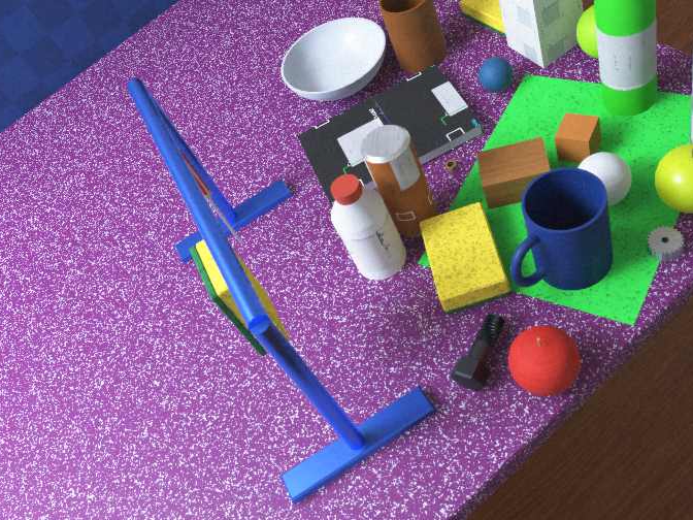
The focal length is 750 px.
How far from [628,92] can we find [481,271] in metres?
0.27

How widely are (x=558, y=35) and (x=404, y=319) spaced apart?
16.22 inches

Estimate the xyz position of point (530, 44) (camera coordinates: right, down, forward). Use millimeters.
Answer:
(229, -268, 934)

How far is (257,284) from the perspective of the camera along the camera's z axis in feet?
2.28

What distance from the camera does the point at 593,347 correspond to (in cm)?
70.8

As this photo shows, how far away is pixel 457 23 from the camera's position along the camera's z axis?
1051 mm

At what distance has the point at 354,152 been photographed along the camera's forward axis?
94.5 centimetres

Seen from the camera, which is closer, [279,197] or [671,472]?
[279,197]

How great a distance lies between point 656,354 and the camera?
5.179ft

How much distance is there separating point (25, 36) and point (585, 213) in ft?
3.08

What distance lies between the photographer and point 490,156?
2.737 ft

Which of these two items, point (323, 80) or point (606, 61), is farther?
point (323, 80)

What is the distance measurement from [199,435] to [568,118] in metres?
0.53

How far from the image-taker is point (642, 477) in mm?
1448

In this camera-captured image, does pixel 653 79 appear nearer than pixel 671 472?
Yes

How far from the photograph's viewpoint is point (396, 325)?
2.610 feet

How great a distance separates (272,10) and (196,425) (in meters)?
0.71

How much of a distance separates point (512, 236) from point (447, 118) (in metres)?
0.20

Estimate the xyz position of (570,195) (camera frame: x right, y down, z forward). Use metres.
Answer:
(0.223, -0.064, 0.744)

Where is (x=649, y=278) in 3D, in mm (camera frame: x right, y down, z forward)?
(296, 18, 729)

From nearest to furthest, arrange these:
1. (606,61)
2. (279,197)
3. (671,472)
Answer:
1. (606,61)
2. (279,197)
3. (671,472)

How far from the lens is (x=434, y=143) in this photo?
0.91 m

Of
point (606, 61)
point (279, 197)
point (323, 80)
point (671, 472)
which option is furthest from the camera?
point (671, 472)
